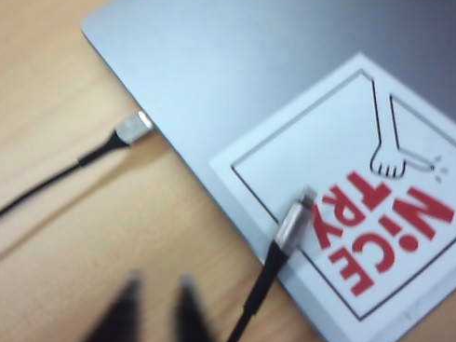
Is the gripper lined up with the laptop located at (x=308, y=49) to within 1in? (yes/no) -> no
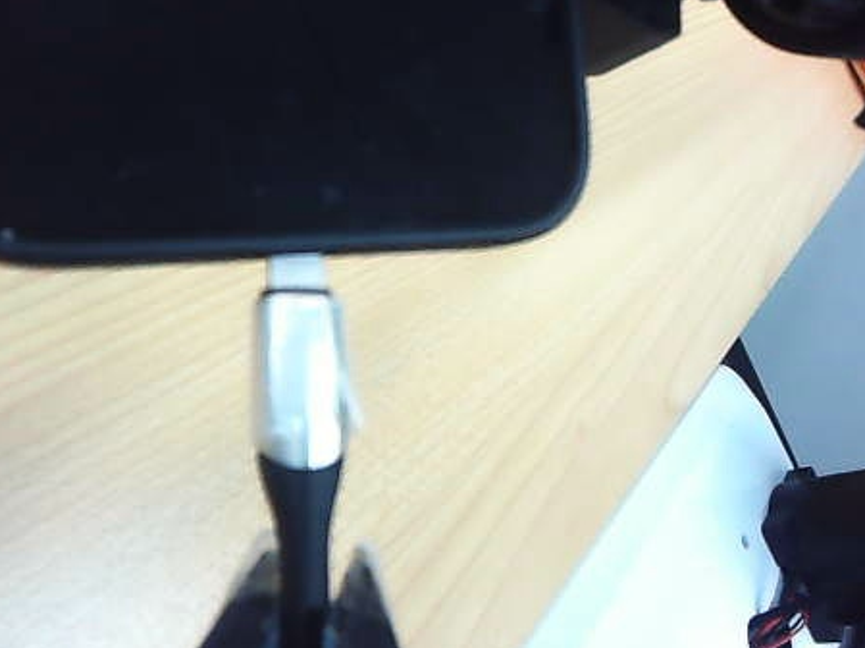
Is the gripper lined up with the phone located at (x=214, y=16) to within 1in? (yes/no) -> no
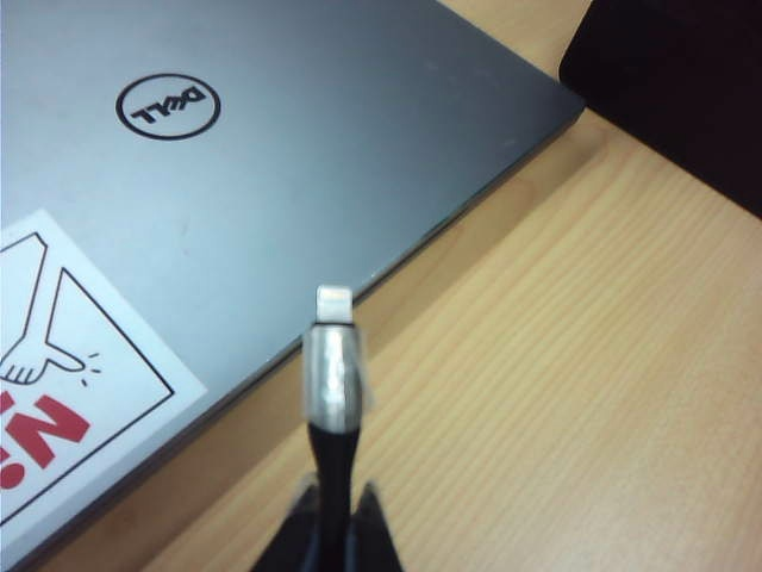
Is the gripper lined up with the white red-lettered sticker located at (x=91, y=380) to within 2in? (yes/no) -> no
